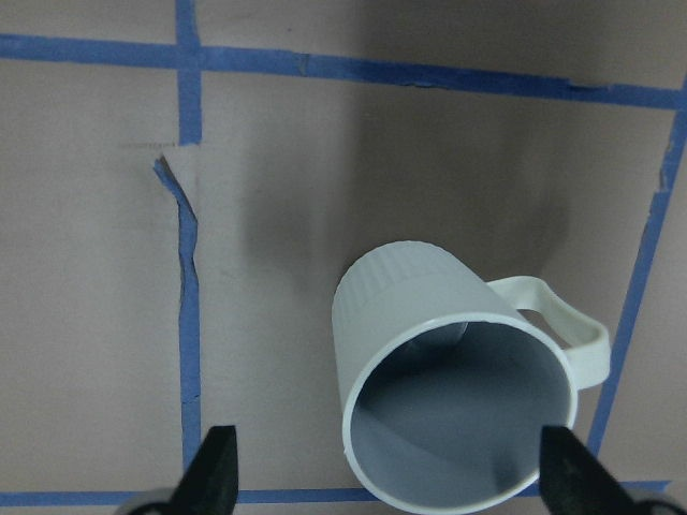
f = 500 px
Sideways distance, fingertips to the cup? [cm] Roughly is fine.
4 cm to the right
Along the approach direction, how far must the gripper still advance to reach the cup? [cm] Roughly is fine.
8 cm
